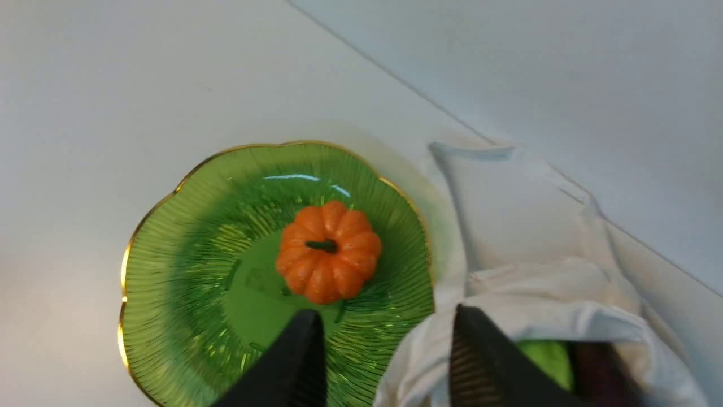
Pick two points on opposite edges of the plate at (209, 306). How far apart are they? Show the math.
Actual span ≈ 24.1 cm
Opposite edges: (121, 275), (429, 272)
Span in the image = √((429 − 121)² + (275 − 272)²) = 308 px
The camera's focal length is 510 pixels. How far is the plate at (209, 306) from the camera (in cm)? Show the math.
Distance from the camera = focal length × actual span / span in the image = 510 × 24.1 / 308 = 39.9 cm
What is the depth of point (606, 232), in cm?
44.2
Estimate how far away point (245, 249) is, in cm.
42.0
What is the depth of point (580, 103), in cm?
42.0
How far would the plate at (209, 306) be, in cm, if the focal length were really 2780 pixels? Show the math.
Distance from the camera = focal length × actual span / span in the image = 2780 × 24.1 / 308 = 217.5 cm
